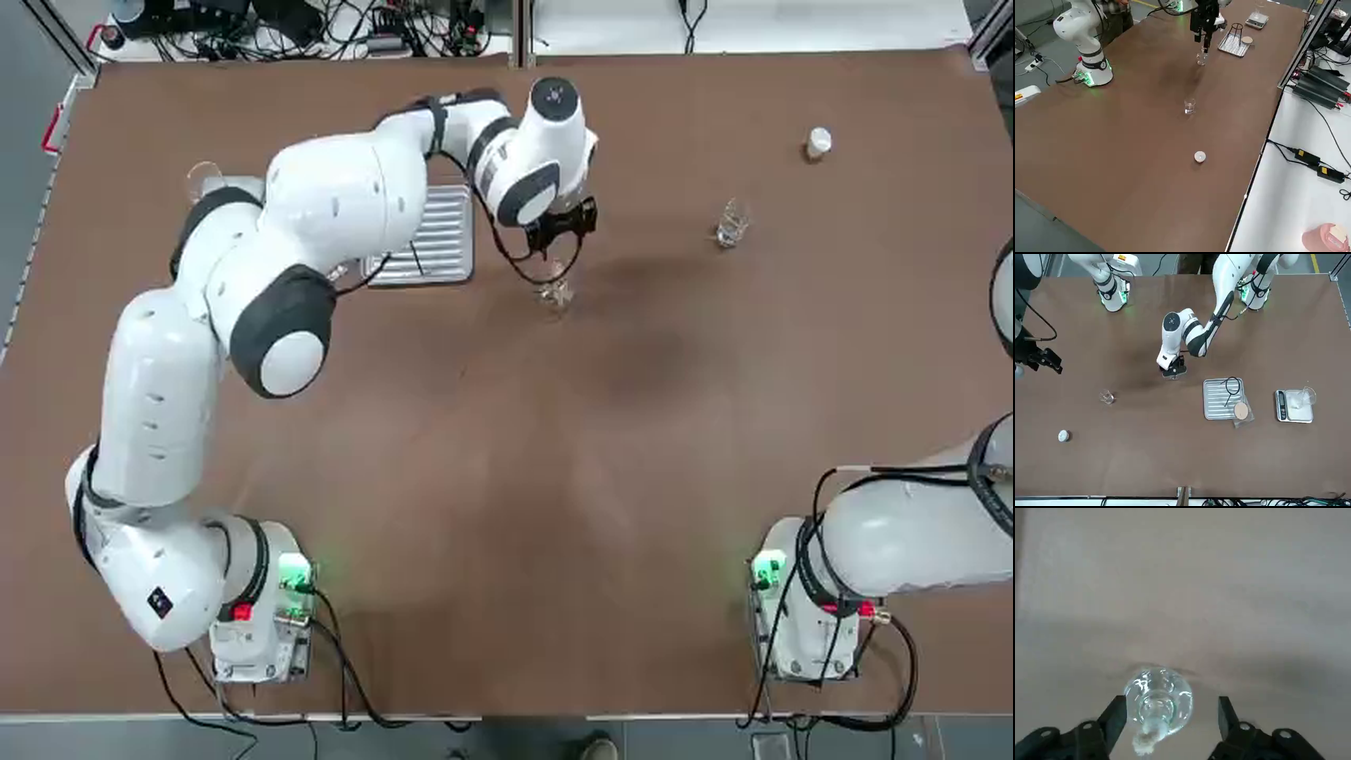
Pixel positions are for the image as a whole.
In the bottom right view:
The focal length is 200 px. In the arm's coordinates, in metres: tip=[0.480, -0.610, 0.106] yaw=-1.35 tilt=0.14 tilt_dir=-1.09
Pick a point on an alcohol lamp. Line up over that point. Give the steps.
Alcohol lamp: pixel (1158, 703)
Going straight down, the gripper lands at: (1168, 672)
Gap right in the picture ≈ -0.013 m
Gap up in the picture ≈ -0.022 m
Picture right, in the arm's axes = (cos(yaw), sin(yaw)) = (cos(-1.35), sin(-1.35)) = (0.219, -0.976)
Picture up, in the arm's axes = (-sin(yaw), cos(yaw)) = (0.976, 0.219)
Move = gap right · picture right + gap up · picture up = -0.013 · (0.219, -0.976) + (-0.022) · (0.976, 0.219) = (-0.024, 0.008) m
Target = tip + move = (0.480, -0.610) + (-0.024, 0.008) = (0.456, -0.602) m
Distance to move = √((-0.024)² + 0.008²) = 0.025 m
Lined up to begin with (within 0.02 m)? 0.025 ≥ 0.02, so no
